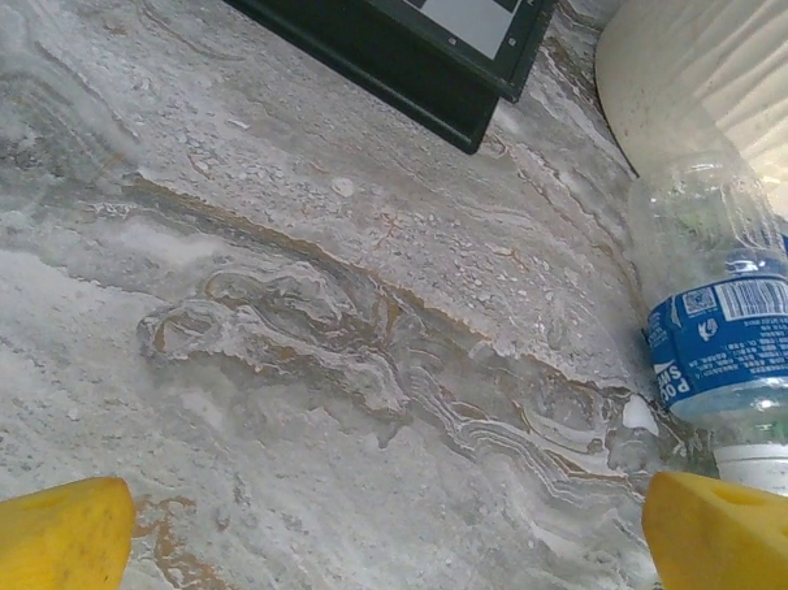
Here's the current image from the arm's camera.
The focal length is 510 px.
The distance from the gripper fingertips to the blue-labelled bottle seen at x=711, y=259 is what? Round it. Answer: 22 cm
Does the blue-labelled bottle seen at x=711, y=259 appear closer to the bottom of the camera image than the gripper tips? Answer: no
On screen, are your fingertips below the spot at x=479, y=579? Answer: no
